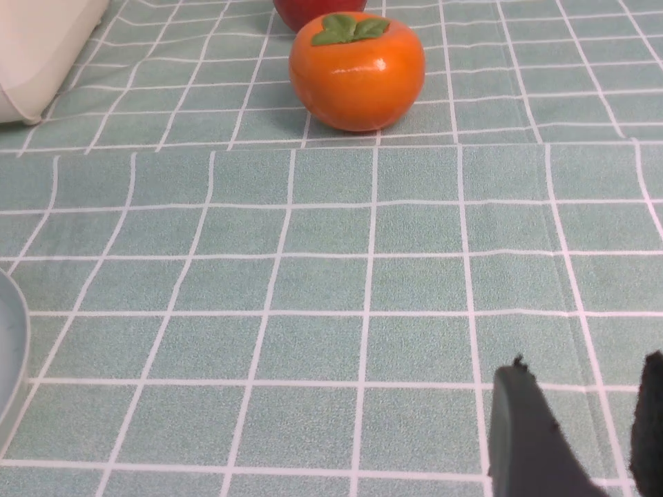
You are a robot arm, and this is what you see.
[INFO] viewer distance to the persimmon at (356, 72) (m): 0.36
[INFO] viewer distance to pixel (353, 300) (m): 0.30
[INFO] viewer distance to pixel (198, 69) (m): 0.49
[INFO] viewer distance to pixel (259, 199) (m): 0.36
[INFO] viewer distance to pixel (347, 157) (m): 0.37
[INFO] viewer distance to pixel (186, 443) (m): 0.25
